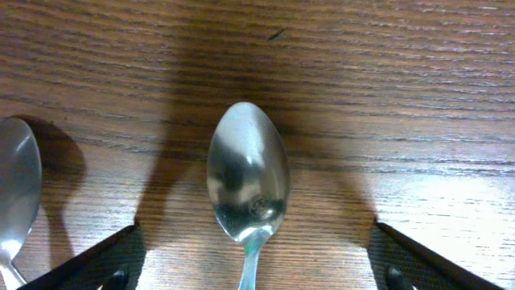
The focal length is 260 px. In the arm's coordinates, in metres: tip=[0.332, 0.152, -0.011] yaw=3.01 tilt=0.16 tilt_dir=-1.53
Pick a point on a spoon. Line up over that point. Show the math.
Spoon: pixel (247, 185)
Spot straight below the gripper: (256, 238)
Gap right in the image ≈ -0.003 m
Gap up in the image ≈ 0.027 m
Image right, in the arm's axes = (cos(yaw), sin(yaw)) = (cos(3.01), sin(3.01)) = (-0.991, 0.131)
Image up, in the arm's axes = (-sin(yaw), cos(yaw)) = (-0.131, -0.991)
Move = gap right × image right + gap up × image up = -0.003 × (-0.991, 0.131) + 0.027 × (-0.131, -0.991) = (-0.001, -0.027) m
New position = tip + move = (0.332, 0.152) + (-0.001, -0.027) = (0.331, 0.125) m
Length of the move = √((-0.001)² + (-0.027)²) = 0.027 m
Lined up already (within 0.02 m)? 0.027 ≥ 0.02, so no
